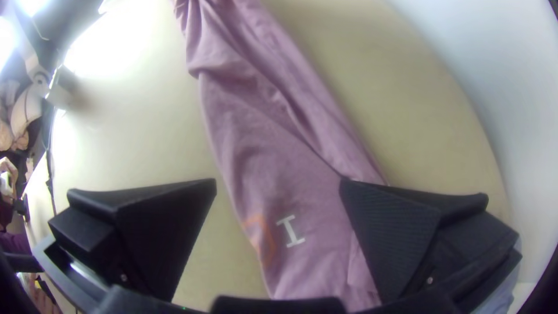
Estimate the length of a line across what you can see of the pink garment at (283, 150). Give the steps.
Real size ≈ 14.4 cm
Endpoints: (222, 173), (350, 125)
Size in the image = √((350 - 222)² + (173 - 125)²) = 137 px
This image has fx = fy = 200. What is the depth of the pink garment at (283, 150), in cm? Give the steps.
Distance from the camera = focal length · real size / size in the image = 200 · 14.4 / 137 = 21.0 cm
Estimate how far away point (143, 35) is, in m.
0.270
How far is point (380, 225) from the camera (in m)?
0.067
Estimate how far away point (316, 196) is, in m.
0.181
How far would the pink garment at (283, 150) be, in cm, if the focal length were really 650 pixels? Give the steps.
Distance from the camera = focal length · real size / size in the image = 650 · 14.4 / 137 = 68.3 cm
